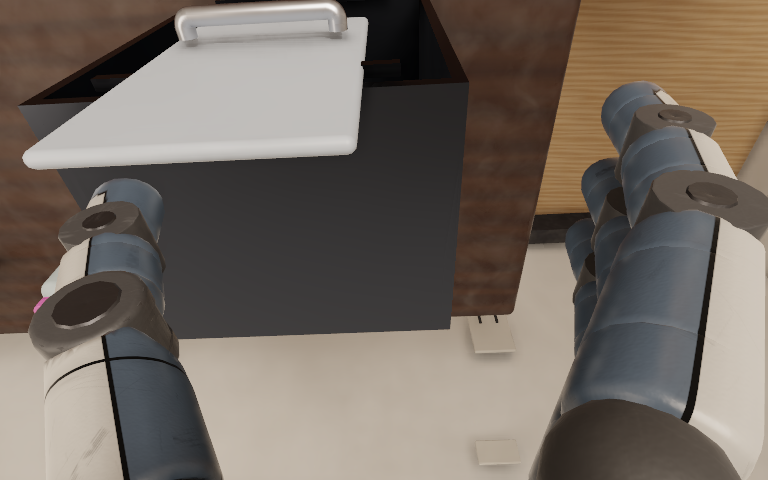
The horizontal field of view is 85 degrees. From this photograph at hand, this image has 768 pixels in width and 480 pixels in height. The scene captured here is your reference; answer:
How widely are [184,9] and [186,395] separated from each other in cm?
26.0

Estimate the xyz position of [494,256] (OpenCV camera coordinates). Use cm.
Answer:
(16.8, 2.5, 64.3)

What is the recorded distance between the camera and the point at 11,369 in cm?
118.4

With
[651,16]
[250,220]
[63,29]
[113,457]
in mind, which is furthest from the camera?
[651,16]

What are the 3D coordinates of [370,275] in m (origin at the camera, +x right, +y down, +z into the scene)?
(-0.010, 0.026, 0.306)

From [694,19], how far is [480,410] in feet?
3.789

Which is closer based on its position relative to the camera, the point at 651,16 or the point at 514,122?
the point at 514,122

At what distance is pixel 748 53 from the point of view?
1165 mm

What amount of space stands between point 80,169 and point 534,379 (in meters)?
1.081

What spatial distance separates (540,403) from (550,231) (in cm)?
62.2

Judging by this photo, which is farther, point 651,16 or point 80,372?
point 651,16

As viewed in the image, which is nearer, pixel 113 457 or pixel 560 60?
pixel 113 457

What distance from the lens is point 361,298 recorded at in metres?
0.321

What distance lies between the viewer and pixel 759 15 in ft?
3.626

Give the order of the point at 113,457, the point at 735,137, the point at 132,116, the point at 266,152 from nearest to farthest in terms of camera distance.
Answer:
1. the point at 113,457
2. the point at 266,152
3. the point at 132,116
4. the point at 735,137

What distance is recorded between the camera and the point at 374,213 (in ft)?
0.890

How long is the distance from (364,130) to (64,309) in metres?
0.177

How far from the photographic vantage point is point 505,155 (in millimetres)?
535

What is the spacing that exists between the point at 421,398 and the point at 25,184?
889 millimetres

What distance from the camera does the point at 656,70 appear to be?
1.192 meters

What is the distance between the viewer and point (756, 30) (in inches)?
44.42

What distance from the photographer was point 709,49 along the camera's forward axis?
115.8 cm

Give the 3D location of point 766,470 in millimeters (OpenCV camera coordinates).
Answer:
(806, 486, 890)
